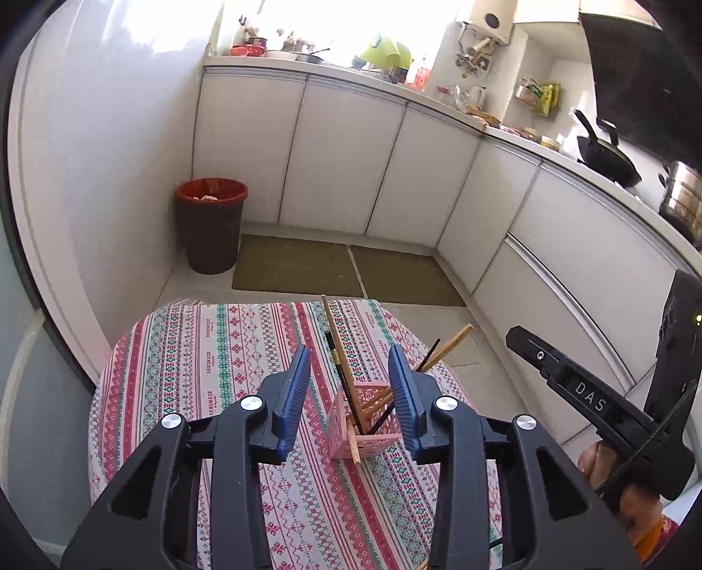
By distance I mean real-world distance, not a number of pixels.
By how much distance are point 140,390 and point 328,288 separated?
2.560ft

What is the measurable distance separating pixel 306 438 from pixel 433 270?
3.779 ft

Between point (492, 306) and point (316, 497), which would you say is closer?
point (316, 497)

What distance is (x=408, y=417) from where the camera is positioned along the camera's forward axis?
0.076m

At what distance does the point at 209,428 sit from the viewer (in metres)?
0.069

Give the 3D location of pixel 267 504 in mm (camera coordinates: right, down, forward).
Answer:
(-102, 266, 241)

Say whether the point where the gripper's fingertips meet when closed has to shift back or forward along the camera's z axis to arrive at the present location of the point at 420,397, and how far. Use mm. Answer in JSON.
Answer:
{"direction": "back", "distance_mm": 48}

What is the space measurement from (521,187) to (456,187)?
38.0cm

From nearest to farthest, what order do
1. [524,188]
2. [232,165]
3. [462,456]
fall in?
[462,456], [524,188], [232,165]

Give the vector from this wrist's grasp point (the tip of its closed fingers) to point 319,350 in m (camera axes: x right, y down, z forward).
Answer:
(-0.054, 0.075, 0.324)

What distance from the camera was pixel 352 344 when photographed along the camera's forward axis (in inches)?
19.12

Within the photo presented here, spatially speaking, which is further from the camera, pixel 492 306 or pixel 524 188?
pixel 492 306

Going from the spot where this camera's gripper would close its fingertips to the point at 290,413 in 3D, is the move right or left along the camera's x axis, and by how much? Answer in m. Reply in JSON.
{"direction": "left", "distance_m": 0.020}

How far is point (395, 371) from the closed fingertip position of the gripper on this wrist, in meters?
0.035

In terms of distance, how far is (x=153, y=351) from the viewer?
0.352 metres

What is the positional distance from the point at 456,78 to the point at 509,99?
36.9 centimetres

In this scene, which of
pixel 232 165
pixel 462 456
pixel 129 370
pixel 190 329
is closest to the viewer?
pixel 462 456

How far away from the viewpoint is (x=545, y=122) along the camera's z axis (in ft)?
3.536

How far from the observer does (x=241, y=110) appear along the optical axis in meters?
0.784

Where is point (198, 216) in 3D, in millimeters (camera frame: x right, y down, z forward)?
(-485, -225, 743)

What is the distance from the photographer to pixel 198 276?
882 millimetres

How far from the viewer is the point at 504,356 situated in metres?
0.904

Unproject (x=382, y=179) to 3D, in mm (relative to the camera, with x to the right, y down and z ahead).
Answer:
(135, -460, 1087)

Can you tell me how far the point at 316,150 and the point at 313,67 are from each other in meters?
0.341

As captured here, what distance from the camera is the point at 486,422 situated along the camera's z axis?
70 millimetres

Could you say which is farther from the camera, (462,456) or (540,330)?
(540,330)

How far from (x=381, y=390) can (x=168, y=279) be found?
2.854 ft
